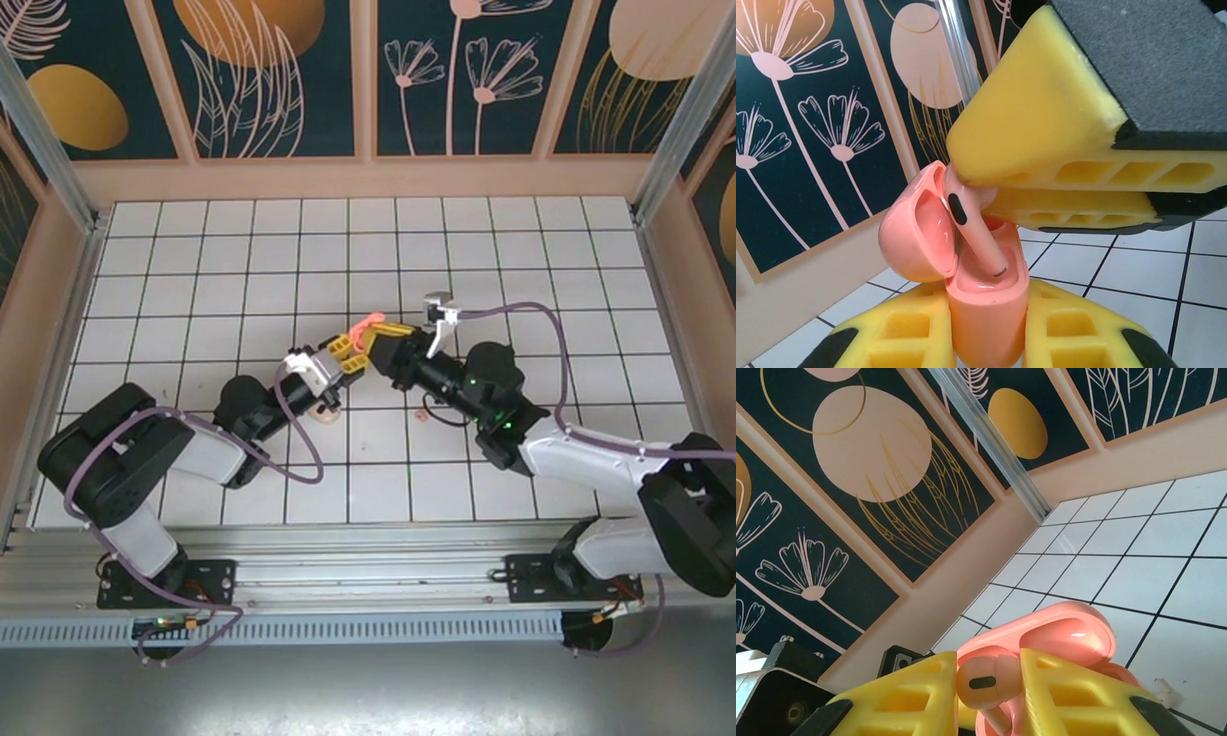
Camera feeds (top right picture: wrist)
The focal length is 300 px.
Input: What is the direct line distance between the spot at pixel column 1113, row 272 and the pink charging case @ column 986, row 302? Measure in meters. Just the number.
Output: 0.396
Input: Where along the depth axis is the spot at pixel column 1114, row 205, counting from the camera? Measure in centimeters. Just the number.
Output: 9.2
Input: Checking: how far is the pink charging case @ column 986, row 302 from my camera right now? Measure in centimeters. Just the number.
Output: 6.7
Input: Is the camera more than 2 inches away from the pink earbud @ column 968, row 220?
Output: yes
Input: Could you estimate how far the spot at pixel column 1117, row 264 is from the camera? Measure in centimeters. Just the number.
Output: 42.2
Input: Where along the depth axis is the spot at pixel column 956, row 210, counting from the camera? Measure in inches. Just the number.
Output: 2.9
